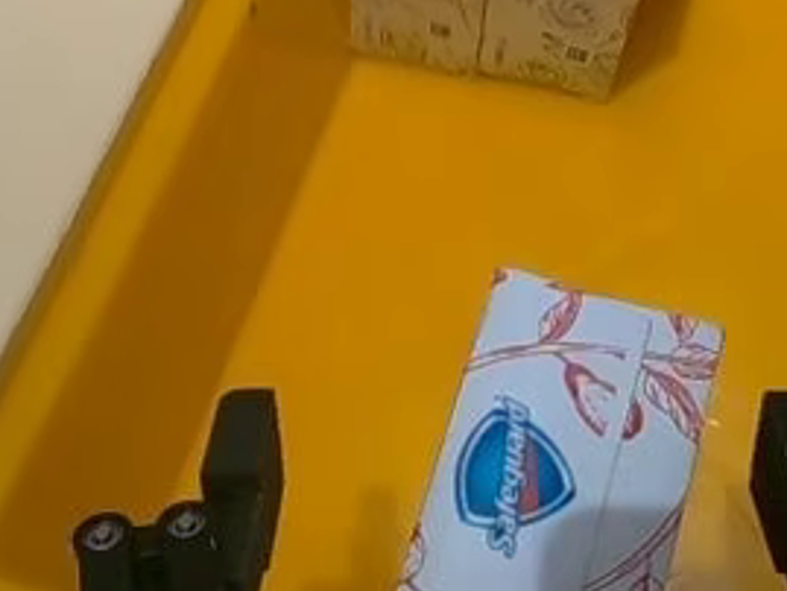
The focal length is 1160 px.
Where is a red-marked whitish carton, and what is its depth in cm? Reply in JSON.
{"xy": [539, 563], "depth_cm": 15.2}
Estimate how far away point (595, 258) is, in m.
0.286
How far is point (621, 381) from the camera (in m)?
0.164
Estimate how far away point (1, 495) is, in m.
0.197
